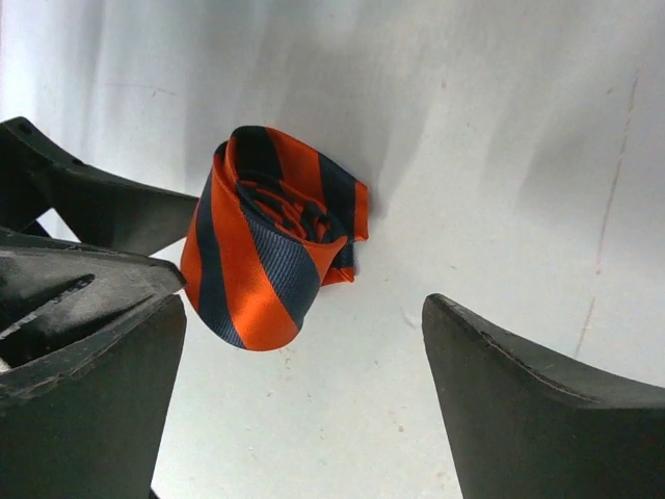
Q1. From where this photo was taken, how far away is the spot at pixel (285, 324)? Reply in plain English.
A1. The distance between the lens and the spot at pixel (285, 324) is 18.9 cm.

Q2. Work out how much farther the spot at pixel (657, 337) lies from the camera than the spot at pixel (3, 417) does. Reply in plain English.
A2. The front-to-back separation from the spot at pixel (3, 417) back to the spot at pixel (657, 337) is 9.0 cm.

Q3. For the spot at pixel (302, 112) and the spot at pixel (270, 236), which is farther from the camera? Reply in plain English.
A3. Between the spot at pixel (302, 112) and the spot at pixel (270, 236), the one lying at greater depth is the spot at pixel (302, 112).

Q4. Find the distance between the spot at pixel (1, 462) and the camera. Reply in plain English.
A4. Along the camera's viewing axis, the spot at pixel (1, 462) is 5.9 cm out.

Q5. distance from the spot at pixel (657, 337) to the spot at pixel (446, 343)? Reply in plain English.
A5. Between the spot at pixel (657, 337) and the spot at pixel (446, 343), the distance is 7.6 cm.

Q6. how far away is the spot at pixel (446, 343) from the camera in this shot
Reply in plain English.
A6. The distance between the camera and the spot at pixel (446, 343) comes out to 12.7 cm.

